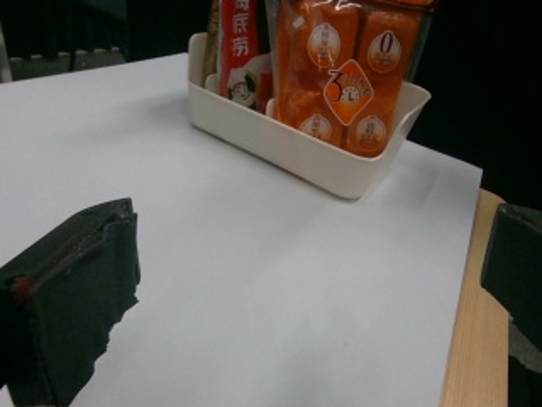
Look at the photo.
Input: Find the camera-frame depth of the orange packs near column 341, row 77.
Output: Approx. 31.7 centimetres
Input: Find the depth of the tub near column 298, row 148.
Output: Approx. 34.4 centimetres
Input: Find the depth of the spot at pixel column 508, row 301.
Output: Approx. 7.7 centimetres
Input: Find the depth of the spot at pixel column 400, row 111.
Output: Approx. 40.4 centimetres
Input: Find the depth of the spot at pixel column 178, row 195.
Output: Approx. 30.8 centimetres
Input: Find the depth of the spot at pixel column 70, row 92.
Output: Approx. 42.5 centimetres
